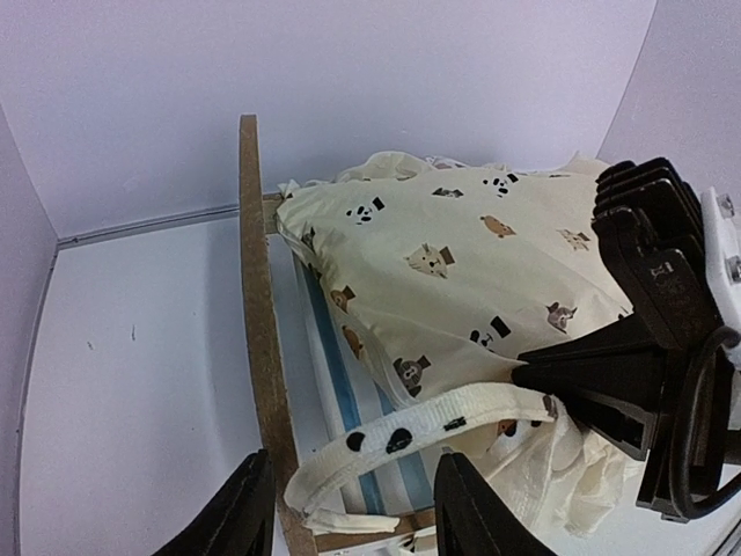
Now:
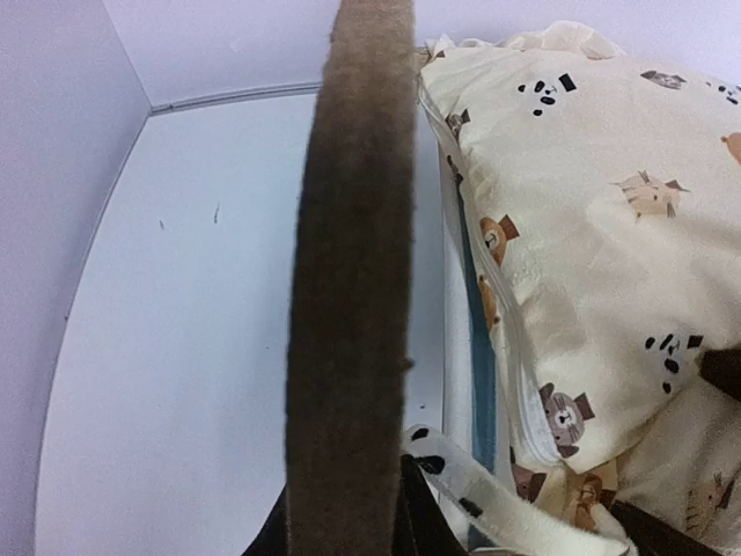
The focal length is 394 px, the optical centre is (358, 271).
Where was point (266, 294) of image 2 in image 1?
[187, 390]
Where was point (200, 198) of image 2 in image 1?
[118, 320]
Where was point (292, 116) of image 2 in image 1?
[181, 244]
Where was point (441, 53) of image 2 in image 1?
[290, 195]
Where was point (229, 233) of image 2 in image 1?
[148, 346]
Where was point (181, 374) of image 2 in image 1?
[132, 462]
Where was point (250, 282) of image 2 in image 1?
[173, 382]
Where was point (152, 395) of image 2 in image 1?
[111, 483]
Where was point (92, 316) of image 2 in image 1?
[42, 428]
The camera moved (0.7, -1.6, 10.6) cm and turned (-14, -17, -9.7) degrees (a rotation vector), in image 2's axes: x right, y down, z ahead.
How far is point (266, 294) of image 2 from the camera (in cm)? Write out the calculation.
Same point in image 1: (187, 390)
Lens distortion: too large to triangulate
Depth ~ 32.7 cm
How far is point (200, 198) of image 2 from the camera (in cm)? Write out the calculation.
Same point in image 1: (118, 320)
Lens distortion: too large to triangulate
Depth ~ 38.7 cm
